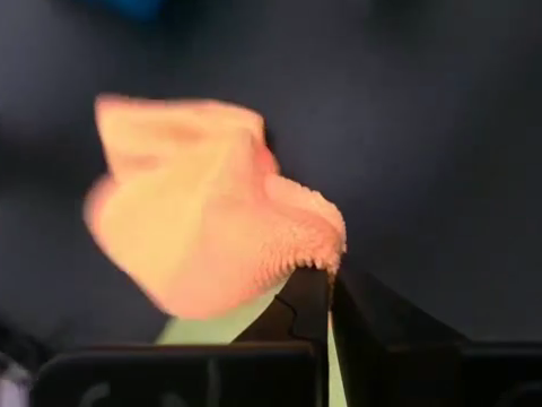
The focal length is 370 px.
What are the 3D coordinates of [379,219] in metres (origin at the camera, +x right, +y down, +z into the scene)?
(0.091, 0.014, 0.301)

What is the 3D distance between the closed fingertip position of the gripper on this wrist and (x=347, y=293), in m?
0.030

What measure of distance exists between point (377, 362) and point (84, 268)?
0.341m

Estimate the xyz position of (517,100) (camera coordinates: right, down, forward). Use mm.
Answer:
(203, -85, 287)

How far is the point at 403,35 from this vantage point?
1.004 ft

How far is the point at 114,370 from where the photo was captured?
0.119 feet

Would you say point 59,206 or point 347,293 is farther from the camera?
point 59,206

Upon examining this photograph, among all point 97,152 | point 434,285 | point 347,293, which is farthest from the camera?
point 97,152

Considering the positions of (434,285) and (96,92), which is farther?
(96,92)

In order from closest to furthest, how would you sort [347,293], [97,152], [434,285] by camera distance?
[347,293] → [434,285] → [97,152]

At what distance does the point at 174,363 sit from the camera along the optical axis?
0.117 feet

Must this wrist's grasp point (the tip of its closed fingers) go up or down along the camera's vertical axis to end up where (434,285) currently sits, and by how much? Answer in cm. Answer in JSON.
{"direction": "down", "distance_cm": 4.7}

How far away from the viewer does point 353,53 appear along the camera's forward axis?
0.312 meters

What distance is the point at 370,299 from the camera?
7.3 centimetres

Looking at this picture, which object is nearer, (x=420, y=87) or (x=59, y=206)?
(x=420, y=87)

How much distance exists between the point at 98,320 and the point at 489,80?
1.309ft

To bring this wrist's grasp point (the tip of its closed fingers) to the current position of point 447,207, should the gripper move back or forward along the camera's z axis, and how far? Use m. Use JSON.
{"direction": "forward", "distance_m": 0.184}

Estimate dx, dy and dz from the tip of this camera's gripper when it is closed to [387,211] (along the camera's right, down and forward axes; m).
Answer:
(0.081, -0.013, 0.192)

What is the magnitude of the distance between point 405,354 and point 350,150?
0.270 metres

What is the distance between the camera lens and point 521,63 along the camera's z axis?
0.947 feet

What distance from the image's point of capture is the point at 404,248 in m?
0.297

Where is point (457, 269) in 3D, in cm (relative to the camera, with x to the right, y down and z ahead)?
(15.3, 5.4, 28.8)

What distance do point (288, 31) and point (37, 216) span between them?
0.941 ft

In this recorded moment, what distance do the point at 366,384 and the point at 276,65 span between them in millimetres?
299

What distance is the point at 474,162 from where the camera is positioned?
291 mm

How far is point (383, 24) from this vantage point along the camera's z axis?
30.9cm

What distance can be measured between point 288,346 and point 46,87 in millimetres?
407
